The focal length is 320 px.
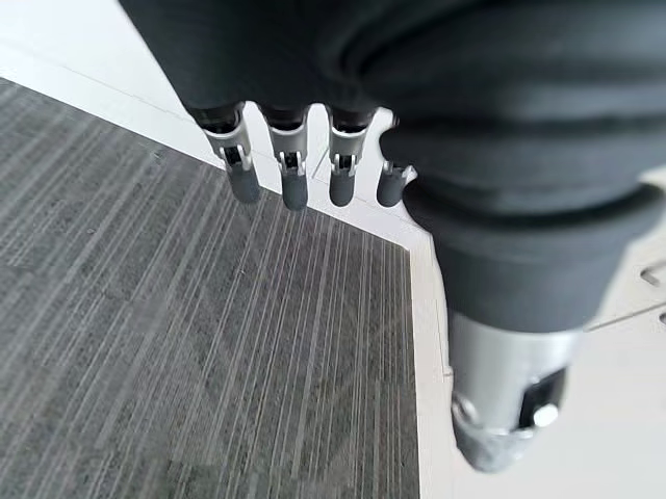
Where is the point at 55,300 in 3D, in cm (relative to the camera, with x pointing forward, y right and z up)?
(53.3, -46.9, -5.2)

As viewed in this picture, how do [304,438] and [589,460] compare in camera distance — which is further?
[304,438]

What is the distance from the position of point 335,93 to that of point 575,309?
0.066 m

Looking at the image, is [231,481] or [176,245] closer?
[231,481]

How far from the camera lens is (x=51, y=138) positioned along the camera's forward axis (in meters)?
0.670

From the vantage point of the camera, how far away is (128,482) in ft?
1.502

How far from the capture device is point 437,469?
23.89 inches

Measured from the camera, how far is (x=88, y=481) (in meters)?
0.441

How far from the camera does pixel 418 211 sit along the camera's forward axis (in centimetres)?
6.5

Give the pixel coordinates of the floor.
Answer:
(157, 344)

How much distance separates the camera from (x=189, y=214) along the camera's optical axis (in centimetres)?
72.8

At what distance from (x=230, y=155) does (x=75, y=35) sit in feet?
2.553

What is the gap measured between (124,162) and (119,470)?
61.4 cm

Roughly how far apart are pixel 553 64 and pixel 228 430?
62.4cm

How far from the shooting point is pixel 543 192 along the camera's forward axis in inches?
1.70

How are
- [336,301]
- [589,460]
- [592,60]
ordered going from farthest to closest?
[336,301] > [589,460] > [592,60]

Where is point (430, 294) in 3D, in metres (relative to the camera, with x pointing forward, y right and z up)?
(0.823, 0.239, -0.065)

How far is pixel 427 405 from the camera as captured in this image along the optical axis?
2.276 feet
